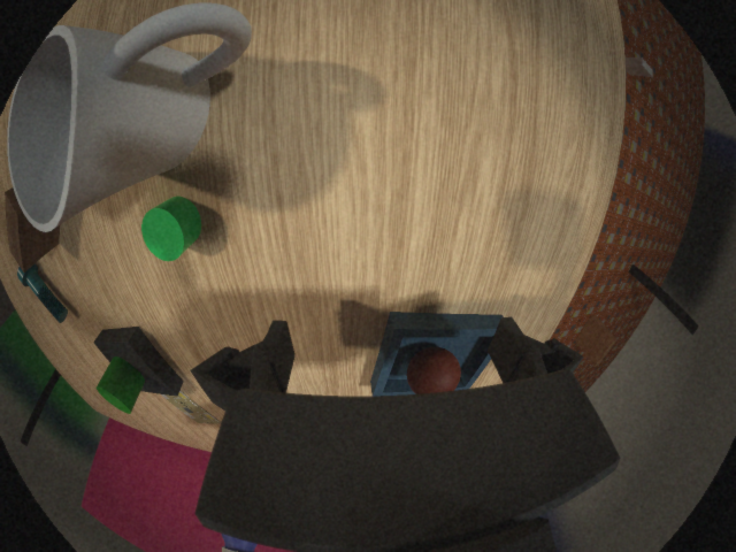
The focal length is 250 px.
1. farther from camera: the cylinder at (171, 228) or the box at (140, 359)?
The box
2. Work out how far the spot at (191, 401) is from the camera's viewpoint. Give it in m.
~0.218 meters
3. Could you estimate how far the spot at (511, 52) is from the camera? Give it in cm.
~7.7 centimeters
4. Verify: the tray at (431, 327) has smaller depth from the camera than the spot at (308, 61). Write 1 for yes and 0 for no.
0
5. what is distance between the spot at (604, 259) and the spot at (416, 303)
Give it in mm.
~2195 millimeters
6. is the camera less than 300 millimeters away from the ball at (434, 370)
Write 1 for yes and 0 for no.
1
